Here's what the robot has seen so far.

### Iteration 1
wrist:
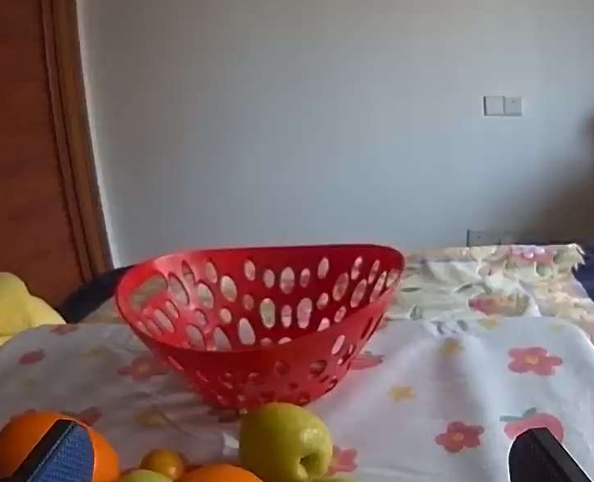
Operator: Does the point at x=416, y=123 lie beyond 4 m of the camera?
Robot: No.
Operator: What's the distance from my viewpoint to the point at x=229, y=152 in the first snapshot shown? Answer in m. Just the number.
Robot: 2.27

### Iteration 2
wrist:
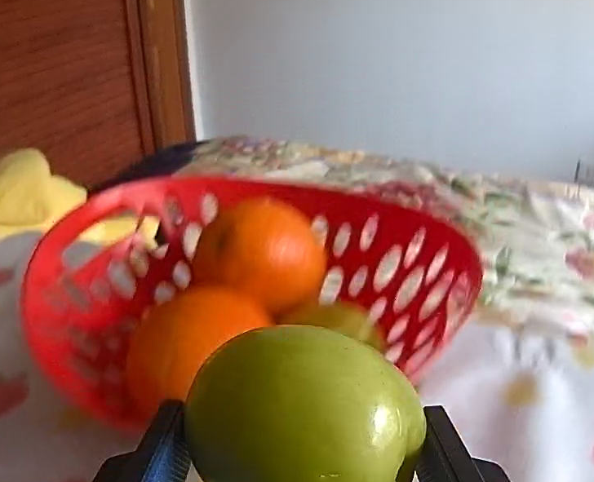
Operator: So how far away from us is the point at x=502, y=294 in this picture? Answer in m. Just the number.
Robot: 0.82
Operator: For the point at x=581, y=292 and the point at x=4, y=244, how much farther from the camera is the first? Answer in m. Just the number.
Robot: 0.33

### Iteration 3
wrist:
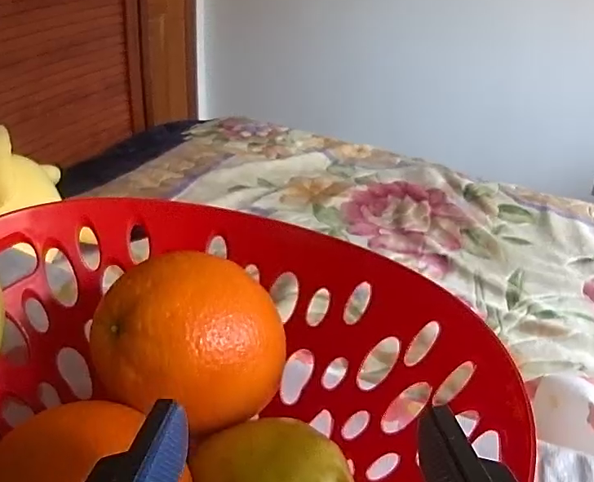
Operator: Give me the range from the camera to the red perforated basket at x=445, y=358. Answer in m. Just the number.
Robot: 0.18
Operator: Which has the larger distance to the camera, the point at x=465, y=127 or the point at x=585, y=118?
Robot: point at x=465, y=127

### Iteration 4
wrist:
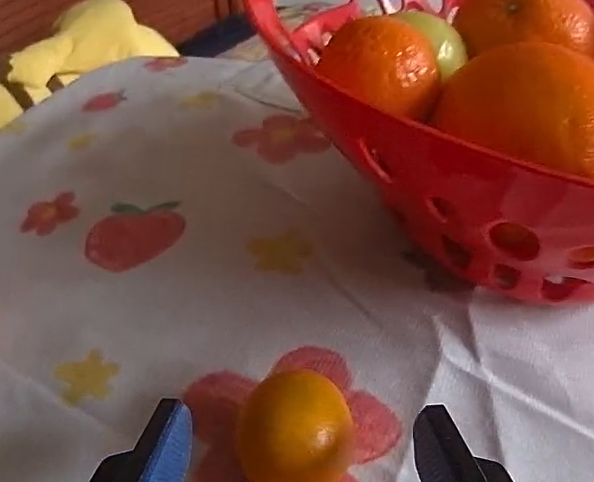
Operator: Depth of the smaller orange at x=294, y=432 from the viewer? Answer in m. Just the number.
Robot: 0.11
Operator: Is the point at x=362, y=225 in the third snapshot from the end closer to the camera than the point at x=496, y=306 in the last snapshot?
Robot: No.
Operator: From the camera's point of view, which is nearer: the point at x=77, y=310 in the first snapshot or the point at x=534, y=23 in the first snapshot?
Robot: point at x=77, y=310 in the first snapshot
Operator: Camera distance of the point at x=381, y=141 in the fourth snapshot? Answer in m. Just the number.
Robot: 0.12
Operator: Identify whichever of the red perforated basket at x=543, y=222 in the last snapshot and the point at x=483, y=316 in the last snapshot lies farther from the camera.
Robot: point at x=483, y=316 in the last snapshot
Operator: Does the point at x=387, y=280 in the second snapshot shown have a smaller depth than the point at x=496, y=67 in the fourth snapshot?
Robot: No.
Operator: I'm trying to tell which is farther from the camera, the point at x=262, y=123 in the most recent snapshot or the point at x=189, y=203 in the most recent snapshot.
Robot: point at x=262, y=123 in the most recent snapshot
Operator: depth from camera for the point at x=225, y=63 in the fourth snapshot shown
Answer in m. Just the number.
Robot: 0.38
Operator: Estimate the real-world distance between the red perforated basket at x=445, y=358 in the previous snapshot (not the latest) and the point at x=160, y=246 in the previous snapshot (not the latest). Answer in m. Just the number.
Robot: 0.15
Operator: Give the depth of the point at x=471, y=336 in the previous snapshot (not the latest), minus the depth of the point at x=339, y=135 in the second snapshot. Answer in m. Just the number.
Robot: -2.01
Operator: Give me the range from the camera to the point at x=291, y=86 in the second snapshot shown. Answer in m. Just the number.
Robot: 2.17
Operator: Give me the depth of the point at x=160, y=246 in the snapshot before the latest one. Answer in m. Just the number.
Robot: 0.25
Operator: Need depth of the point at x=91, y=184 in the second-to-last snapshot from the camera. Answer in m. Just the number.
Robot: 0.97
